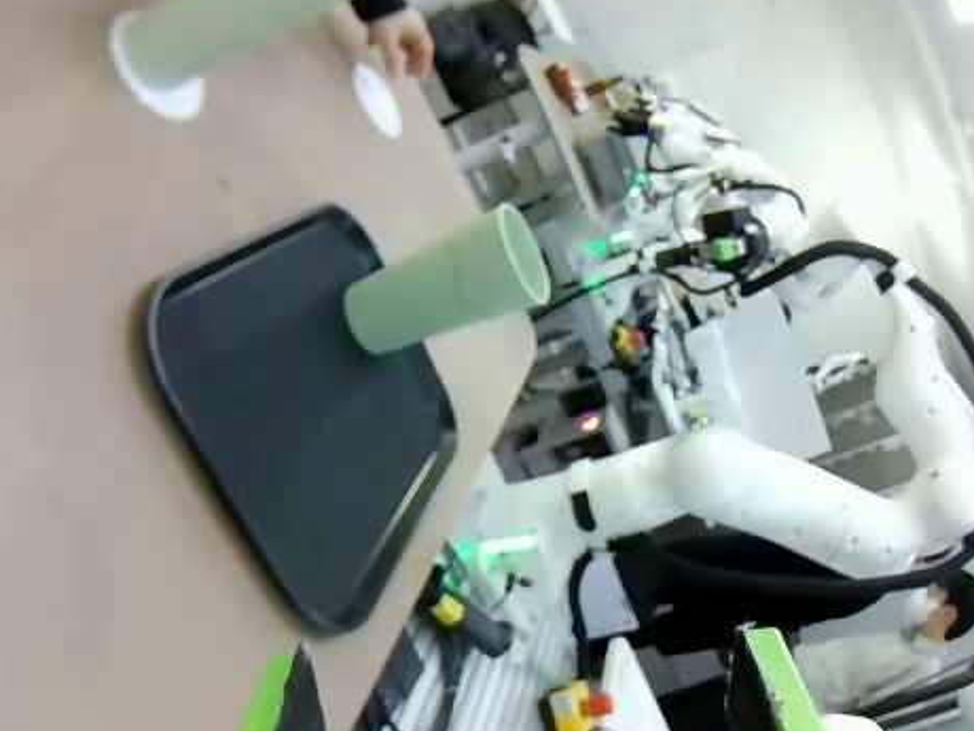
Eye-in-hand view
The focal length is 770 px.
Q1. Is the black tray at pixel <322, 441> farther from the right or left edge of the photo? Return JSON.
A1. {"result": "right"}

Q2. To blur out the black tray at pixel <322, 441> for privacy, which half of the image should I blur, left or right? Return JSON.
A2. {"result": "left"}

